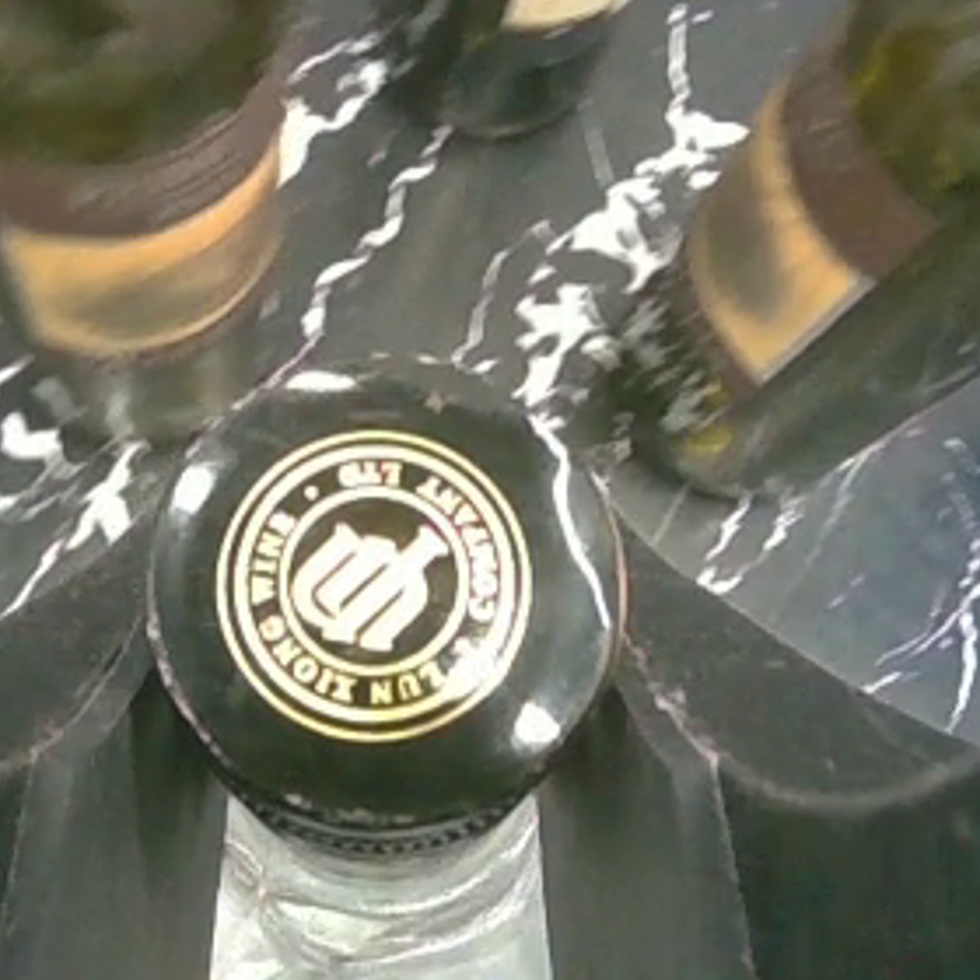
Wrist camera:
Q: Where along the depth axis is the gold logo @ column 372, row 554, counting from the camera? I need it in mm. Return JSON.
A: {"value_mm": 87}
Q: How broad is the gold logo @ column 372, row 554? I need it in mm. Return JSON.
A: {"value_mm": 20}
